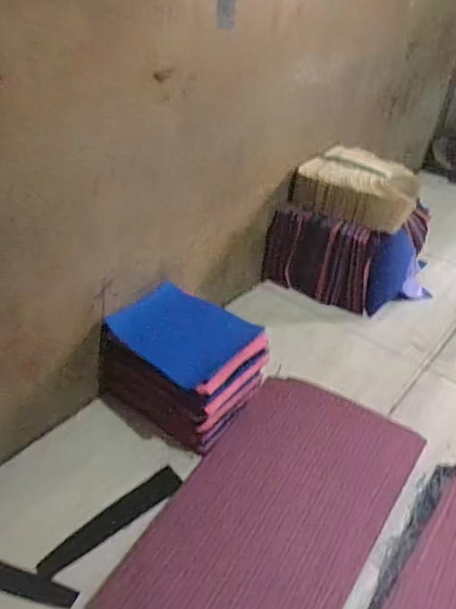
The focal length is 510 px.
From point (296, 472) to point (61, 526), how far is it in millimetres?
385

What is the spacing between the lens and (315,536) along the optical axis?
0.673 m

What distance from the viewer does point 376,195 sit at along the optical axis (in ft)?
3.377

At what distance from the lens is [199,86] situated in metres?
0.755

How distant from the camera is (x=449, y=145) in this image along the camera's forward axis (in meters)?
1.750

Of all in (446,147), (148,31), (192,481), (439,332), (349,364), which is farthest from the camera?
(446,147)

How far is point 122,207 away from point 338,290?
1.891ft

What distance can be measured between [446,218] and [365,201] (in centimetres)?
90.4

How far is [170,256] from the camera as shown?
2.906ft

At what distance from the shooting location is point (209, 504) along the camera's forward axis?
70.6 centimetres

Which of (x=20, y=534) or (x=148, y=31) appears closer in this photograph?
(x=148, y=31)

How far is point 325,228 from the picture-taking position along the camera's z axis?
108.1cm

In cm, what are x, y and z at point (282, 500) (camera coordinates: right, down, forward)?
(7.6, 27.3, 71.2)

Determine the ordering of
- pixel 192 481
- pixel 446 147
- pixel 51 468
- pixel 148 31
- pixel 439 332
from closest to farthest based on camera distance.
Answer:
pixel 148 31 → pixel 192 481 → pixel 51 468 → pixel 439 332 → pixel 446 147

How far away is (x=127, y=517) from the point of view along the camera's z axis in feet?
2.367

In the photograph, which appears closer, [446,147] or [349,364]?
[349,364]

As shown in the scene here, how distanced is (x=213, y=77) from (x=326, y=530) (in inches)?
26.14

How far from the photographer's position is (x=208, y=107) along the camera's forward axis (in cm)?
80.0

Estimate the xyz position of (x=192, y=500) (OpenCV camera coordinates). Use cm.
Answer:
(-5.0, 27.7, 71.9)

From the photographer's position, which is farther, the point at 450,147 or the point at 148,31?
the point at 450,147

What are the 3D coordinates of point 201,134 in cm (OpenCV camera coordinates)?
(-4.2, -27.0, 81.7)

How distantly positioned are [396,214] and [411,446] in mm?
481

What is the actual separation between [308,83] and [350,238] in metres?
0.314
